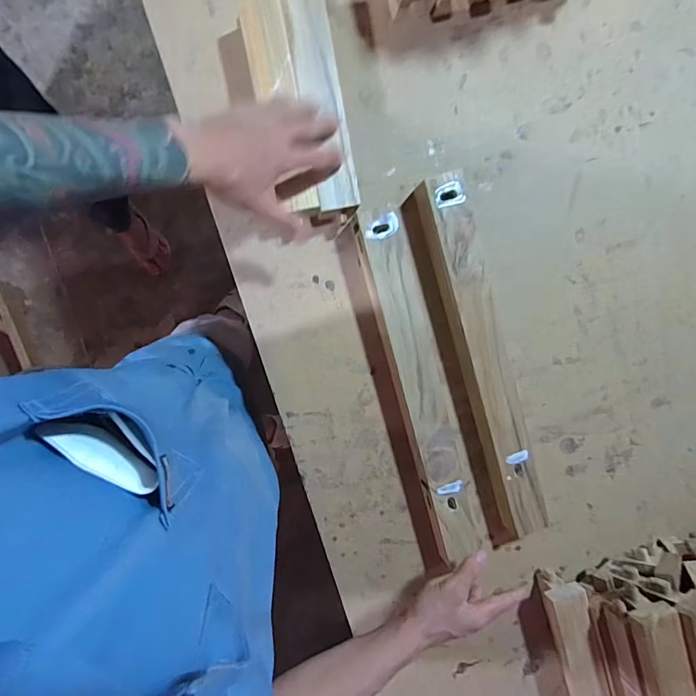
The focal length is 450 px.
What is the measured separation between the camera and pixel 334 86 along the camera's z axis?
51.3 cm

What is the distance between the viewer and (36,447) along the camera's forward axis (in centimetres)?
21.0

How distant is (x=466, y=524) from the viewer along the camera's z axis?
55.9cm

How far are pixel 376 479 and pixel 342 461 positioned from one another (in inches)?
2.08

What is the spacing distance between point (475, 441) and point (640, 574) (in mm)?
266

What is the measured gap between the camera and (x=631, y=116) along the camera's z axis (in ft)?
2.014

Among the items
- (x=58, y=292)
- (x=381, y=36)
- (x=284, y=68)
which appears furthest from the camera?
(x=58, y=292)

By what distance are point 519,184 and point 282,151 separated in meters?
0.315

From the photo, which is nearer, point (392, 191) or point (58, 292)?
point (392, 191)

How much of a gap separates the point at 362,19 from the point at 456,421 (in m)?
0.490

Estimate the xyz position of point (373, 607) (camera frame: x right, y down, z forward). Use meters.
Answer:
(0.034, 0.357, 0.592)

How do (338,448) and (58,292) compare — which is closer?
(338,448)

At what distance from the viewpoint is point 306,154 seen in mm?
464

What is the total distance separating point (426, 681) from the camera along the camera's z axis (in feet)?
2.013

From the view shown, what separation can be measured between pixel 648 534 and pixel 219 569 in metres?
0.658

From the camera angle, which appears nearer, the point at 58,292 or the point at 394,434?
the point at 394,434

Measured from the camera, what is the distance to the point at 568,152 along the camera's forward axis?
605mm

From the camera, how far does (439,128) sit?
58.0 cm

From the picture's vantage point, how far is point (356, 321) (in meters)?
0.575

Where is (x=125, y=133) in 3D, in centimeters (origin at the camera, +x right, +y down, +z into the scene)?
(-17.0, -16.2, 35.4)

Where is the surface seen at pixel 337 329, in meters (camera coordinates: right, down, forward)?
(-0.014, -0.021, 0.571)

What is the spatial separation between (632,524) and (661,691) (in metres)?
0.204

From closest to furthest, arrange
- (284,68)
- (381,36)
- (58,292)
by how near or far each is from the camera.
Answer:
(284,68) < (381,36) < (58,292)
